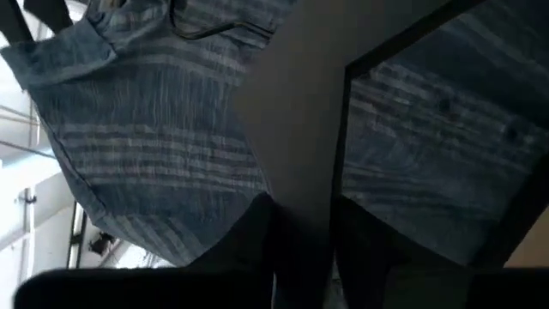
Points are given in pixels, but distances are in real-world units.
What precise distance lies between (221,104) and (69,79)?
0.150 m

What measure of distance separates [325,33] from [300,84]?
0.054 ft

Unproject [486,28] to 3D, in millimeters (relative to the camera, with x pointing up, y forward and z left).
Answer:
(134, 287, -219)

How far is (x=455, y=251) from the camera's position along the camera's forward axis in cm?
36.8

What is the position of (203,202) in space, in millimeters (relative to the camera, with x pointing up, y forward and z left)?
(-53, 327, 86)

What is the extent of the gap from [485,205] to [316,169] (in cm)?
35.8

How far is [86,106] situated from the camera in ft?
0.925

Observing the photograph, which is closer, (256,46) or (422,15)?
(422,15)

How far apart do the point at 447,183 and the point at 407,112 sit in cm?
10.6

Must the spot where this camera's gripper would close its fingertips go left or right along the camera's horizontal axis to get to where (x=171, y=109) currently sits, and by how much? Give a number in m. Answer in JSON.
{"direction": "left", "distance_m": 0.118}

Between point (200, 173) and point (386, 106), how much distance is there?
0.712 ft

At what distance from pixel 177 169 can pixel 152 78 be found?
0.328 feet

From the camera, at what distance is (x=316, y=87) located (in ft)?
0.282

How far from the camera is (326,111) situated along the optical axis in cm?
8.6

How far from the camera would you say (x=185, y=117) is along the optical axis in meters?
0.290

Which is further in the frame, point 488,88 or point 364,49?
point 488,88

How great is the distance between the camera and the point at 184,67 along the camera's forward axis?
27.2 centimetres

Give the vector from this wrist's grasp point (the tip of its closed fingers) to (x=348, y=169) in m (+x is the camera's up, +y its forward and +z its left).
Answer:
(0.005, 0.216, -0.074)

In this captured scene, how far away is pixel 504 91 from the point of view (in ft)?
1.038

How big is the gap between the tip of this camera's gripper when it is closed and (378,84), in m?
0.224

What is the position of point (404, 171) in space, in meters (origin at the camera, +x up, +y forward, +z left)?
(-0.016, 0.319, -0.147)

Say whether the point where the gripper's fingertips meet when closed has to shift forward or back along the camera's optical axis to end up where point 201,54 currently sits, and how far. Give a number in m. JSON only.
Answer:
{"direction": "forward", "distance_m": 0.159}

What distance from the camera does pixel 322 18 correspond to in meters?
0.082

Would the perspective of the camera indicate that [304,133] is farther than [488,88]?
No

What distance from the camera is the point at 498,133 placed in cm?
31.9
